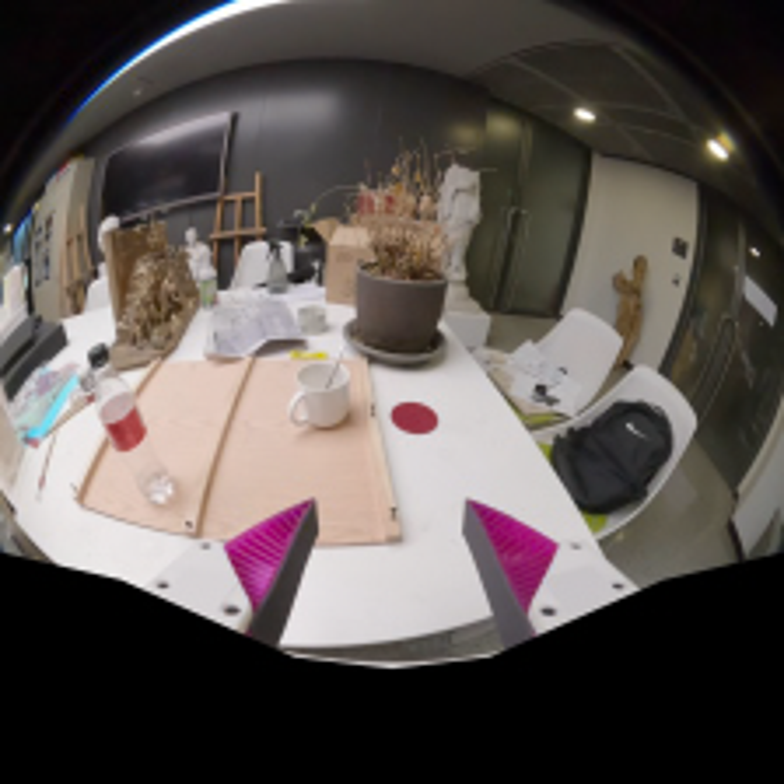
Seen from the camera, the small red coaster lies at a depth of 57 cm.
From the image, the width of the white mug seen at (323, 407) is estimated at 8 cm.
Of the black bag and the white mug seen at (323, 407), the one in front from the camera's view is the white mug.
